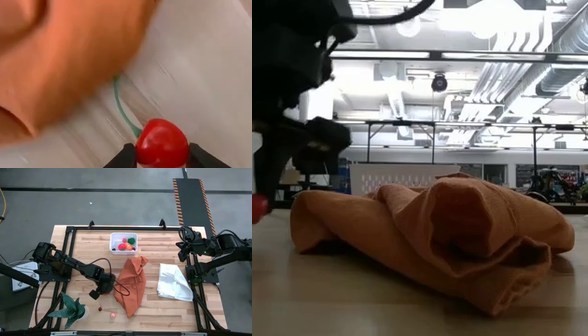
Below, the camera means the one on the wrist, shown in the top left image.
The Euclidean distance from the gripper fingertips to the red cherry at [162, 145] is 0.015 meters.
